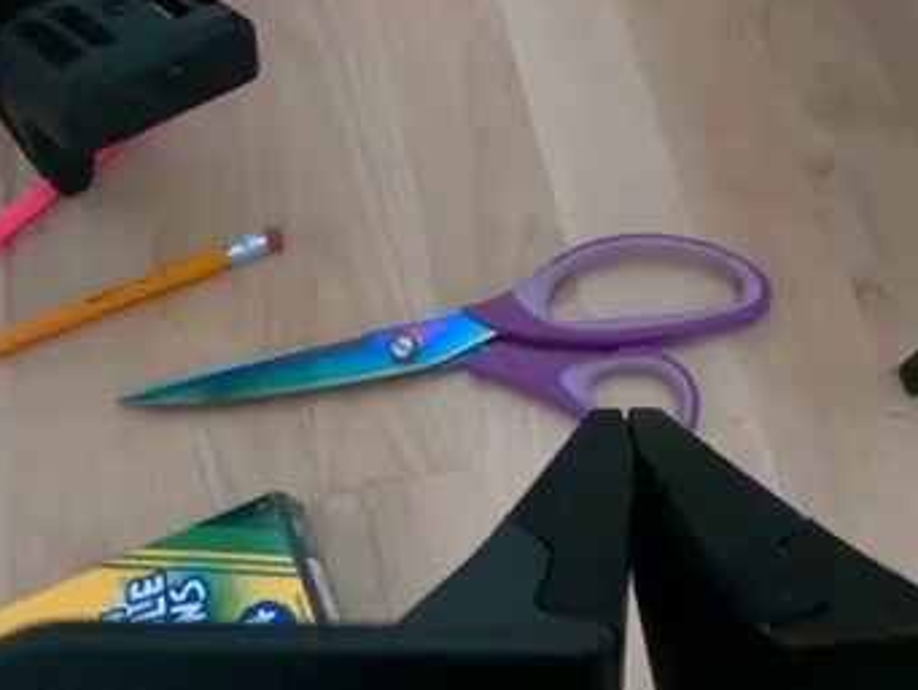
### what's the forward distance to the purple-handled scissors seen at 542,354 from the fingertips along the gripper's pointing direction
The purple-handled scissors seen at 542,354 lies ahead of the gripper tips, along the gripper axis, by 15.8 centimetres.

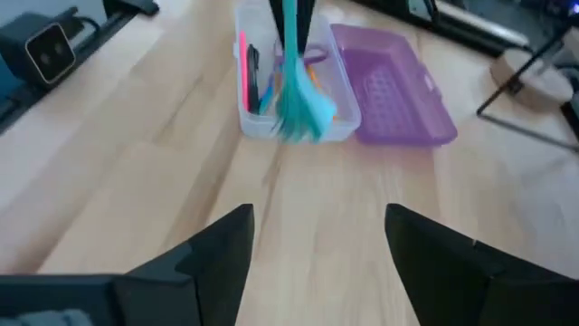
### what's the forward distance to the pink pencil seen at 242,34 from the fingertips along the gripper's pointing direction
The pink pencil seen at 242,34 lies ahead of the gripper tips, along the gripper axis, by 32.3 centimetres.

